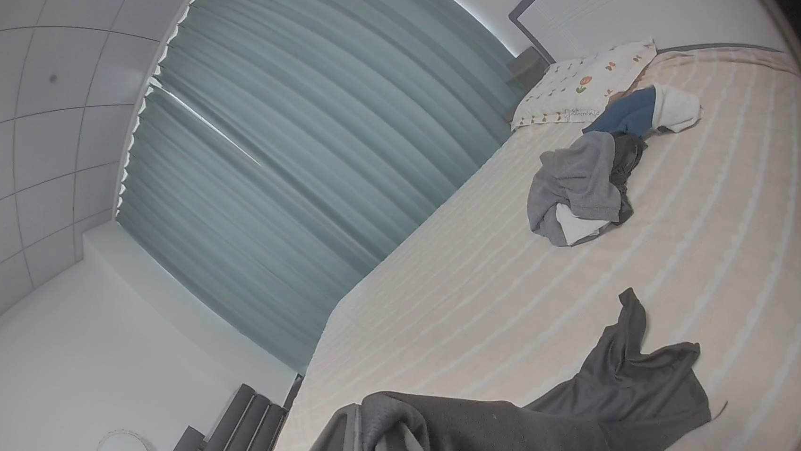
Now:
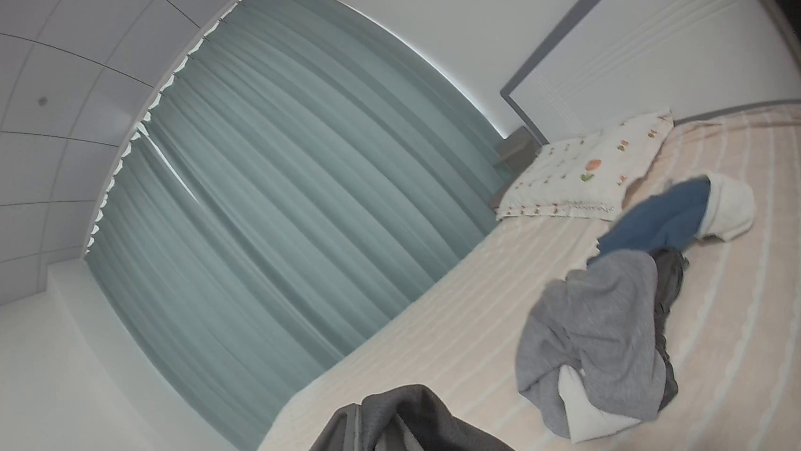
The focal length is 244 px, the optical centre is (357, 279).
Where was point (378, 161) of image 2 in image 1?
[399, 81]
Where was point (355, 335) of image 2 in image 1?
[387, 242]
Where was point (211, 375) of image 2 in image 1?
[257, 299]
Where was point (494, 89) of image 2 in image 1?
[503, 13]
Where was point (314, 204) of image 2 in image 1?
[342, 126]
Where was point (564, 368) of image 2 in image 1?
[559, 205]
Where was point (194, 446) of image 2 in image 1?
[250, 367]
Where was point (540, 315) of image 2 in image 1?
[541, 175]
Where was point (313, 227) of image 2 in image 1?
[343, 147]
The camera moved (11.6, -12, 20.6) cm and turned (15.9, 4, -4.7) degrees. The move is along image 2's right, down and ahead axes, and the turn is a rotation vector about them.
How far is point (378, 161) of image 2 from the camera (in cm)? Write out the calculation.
Match in image 1: (399, 81)
Lens distortion: too large to triangulate
Depth ≈ 133.2 cm
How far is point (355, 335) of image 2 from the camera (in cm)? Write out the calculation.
Match in image 1: (387, 242)
Lens distortion: small
Corrected for the turn = (387, 242) rotated by (-15.9, -4, 4.7) degrees = (370, 312)
Shift in y = 312 − 335 = -23 px
Pixels from centre = 312 − 279 = 33 px
Depth = (focal length × move down − pixels from centre × move ahead) / shift = (244 × (-12) − 33 × 20.6) / (-23) = (-2928 − 679.8) / (-23) = -3607.8 / (-23) = 156.9 cm
